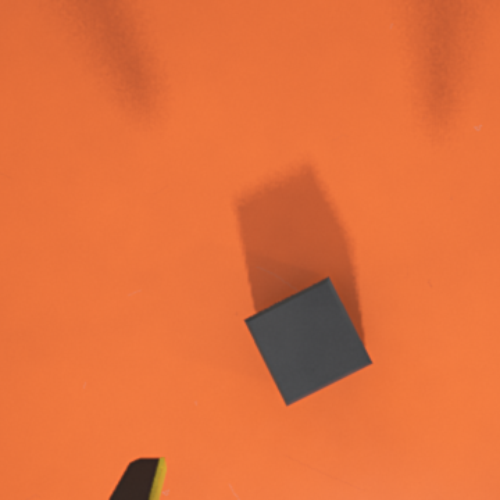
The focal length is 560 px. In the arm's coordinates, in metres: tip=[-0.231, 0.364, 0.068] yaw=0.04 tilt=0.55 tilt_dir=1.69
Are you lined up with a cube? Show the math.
Cube: at (307, 340)
Going straight down, the gripper lands at: (336, 398)
Gap right in the picture: about -0.009 m
Gap up in the picture: about 0.024 m
Picture right, in the arm's axes = (cos(yaw), sin(yaw)) = (cos(0.04), sin(0.04)) = (0.999, 0.040)
Picture up, in the arm's axes = (-sin(yaw), cos(yaw)) = (-0.040, 0.999)
Move = gap right * picture right + gap up * picture up = -0.009 * (0.999, 0.040) + 0.024 * (-0.040, 0.999) = (-0.010, 0.024) m
Goal = tip + move = (-0.231, 0.364) + (-0.010, 0.024) = (-0.241, 0.388) m
Length of the move = sqrt((-0.010)^2 + 0.024^2) = 0.026 m
Lined up (within 0.02 m)? 0.026 >= 0.02, so no
